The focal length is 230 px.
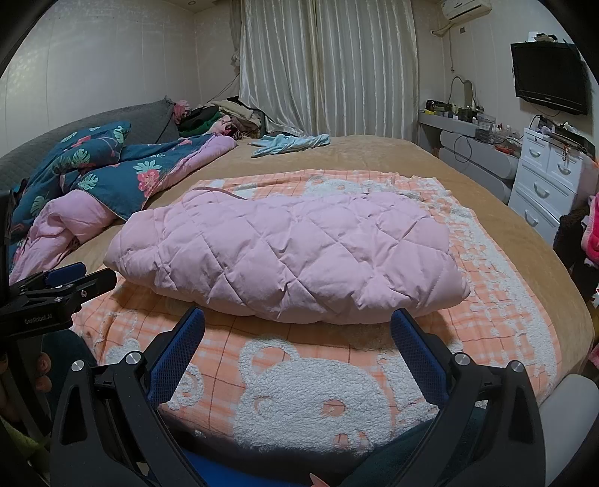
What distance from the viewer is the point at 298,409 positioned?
0.214 meters

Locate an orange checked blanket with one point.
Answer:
[497,311]

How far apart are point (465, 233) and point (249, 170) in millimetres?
901

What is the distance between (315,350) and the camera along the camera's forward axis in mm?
269

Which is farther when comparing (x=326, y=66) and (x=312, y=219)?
(x=326, y=66)

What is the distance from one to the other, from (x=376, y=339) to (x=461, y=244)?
0.320 meters

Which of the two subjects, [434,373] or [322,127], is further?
[322,127]

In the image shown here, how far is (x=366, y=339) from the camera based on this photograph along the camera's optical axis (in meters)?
0.272

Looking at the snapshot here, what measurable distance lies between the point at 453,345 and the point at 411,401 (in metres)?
0.100

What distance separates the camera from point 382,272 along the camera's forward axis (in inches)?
10.54

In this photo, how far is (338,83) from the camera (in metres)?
2.277

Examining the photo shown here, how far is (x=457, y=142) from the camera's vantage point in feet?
5.225

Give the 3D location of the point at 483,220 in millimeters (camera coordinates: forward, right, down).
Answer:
(491, 526, -72)

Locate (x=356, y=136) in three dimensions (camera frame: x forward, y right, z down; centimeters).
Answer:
(168.0, 47.5, -89.0)

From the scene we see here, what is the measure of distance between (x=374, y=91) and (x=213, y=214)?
2.876 meters

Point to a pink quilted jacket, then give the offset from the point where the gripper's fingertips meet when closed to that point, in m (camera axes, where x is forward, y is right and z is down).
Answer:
(288, 258), offset (0.157, -0.013, -0.021)

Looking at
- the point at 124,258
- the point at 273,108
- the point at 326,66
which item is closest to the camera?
the point at 124,258

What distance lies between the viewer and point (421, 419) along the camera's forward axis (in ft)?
0.579

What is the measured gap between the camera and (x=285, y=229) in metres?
0.326
